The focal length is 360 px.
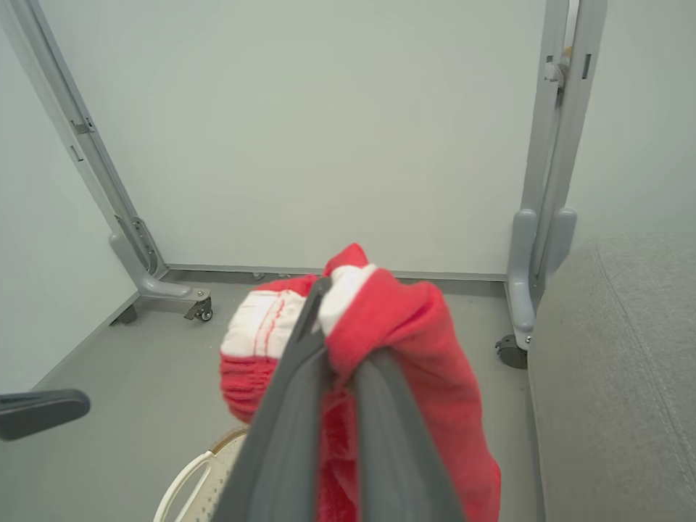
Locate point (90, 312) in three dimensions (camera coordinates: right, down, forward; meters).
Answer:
(-0.612, 0.124, 0.800)

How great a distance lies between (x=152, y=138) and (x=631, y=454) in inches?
37.87

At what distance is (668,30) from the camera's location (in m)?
0.514

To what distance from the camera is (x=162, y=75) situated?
2.341 feet

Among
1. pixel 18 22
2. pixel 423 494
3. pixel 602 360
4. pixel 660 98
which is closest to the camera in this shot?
pixel 423 494

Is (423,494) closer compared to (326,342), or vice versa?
(423,494)

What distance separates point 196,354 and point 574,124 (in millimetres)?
902

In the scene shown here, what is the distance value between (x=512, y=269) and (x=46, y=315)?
3.279ft

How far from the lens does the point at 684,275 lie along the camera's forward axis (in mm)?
344

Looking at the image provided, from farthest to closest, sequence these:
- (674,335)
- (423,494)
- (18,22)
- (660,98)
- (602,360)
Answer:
(18,22)
(660,98)
(602,360)
(674,335)
(423,494)

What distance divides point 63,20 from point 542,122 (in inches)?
38.33

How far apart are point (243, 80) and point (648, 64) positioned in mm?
682

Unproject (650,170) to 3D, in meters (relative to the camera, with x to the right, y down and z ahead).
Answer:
(0.521, -0.157, 0.624)

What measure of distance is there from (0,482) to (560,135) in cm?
122.6

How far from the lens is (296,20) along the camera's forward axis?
610mm

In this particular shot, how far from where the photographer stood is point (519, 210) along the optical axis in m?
0.714

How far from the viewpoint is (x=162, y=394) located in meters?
0.745

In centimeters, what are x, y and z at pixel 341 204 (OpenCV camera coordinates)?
(-1.6, -12.7, 79.9)

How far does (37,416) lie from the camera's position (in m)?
0.113

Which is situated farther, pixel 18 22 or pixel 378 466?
pixel 18 22

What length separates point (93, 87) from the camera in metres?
0.758

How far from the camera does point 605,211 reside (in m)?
0.682

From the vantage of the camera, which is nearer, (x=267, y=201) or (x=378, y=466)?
(x=378, y=466)
